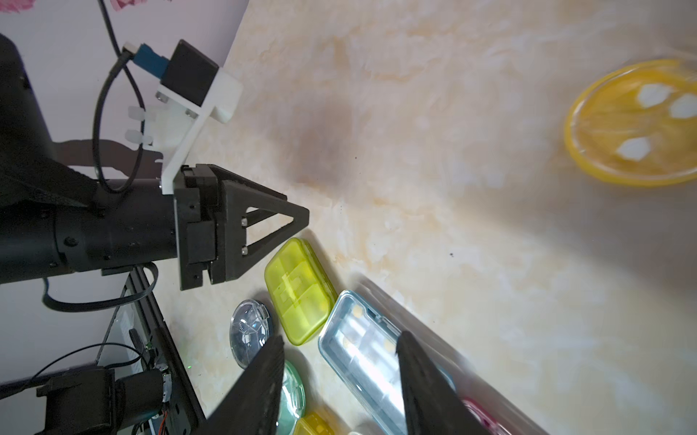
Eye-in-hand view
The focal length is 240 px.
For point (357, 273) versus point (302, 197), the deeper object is point (302, 197).
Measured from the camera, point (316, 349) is 10.5in away.
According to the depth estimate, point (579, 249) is 6.6in from the camera.
